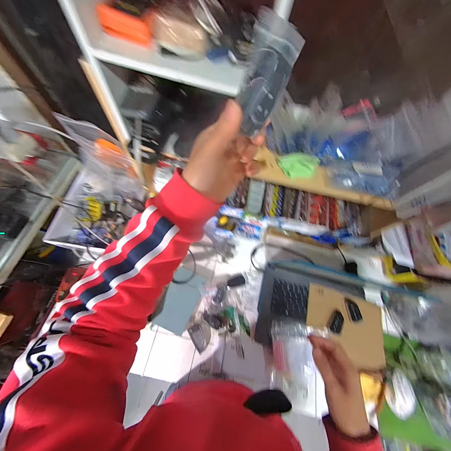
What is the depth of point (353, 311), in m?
0.593
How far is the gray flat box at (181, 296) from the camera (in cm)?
57.4
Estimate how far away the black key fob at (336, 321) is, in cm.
57.1
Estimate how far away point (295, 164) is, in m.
0.415
